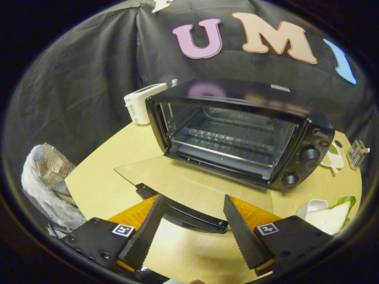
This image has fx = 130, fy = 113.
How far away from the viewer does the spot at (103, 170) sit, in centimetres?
Close to 38.0 centimetres.
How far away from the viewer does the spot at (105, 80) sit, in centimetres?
Close to 59.9 centimetres.
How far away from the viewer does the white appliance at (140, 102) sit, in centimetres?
Close to 49.6 centimetres.
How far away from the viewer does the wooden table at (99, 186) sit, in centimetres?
Close to 32.1 centimetres.
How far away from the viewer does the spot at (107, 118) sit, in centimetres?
Close to 71.7 centimetres.
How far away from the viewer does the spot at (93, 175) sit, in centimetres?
Close to 36.5 centimetres.
